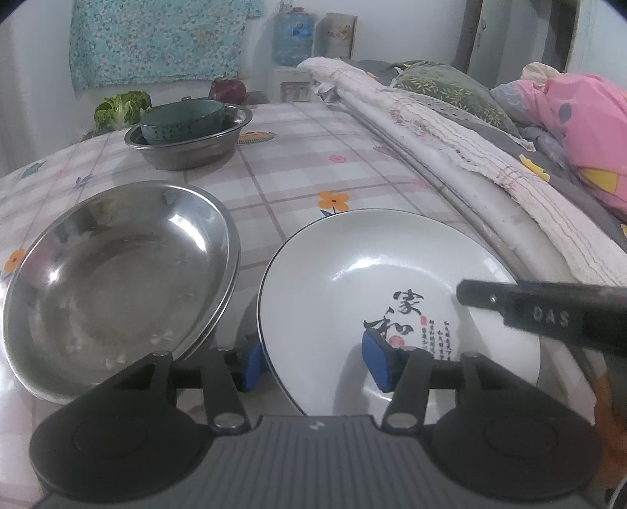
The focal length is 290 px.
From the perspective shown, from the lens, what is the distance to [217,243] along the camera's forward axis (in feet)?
0.646

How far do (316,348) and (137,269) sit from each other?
153 millimetres

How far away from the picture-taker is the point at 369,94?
0.491 m

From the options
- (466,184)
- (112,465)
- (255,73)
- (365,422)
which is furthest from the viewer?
(255,73)

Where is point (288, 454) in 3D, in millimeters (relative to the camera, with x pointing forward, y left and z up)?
(50, 6, -37)

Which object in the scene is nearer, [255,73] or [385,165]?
[385,165]

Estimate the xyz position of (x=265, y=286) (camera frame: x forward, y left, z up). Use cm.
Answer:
(15.8, 2.8, -1.0)

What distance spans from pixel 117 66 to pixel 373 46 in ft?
6.084

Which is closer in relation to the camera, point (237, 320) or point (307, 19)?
point (237, 320)

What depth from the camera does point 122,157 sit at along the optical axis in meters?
0.343

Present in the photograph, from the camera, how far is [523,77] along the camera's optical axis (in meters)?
0.765

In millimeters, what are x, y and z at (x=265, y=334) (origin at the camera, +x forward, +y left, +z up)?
(140, 25, -33)

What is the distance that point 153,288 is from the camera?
191mm

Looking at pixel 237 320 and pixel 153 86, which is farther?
pixel 153 86

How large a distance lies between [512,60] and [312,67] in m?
2.678

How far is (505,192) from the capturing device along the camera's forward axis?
0.913 feet

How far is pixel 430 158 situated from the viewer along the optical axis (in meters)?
0.382

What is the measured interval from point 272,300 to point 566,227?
0.995 ft

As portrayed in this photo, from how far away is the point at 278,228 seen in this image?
251 mm

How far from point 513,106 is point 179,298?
829mm

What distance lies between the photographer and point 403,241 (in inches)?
8.58

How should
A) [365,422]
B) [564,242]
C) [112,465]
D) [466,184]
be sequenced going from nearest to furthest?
[112,465] → [365,422] → [564,242] → [466,184]

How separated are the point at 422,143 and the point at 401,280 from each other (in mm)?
288
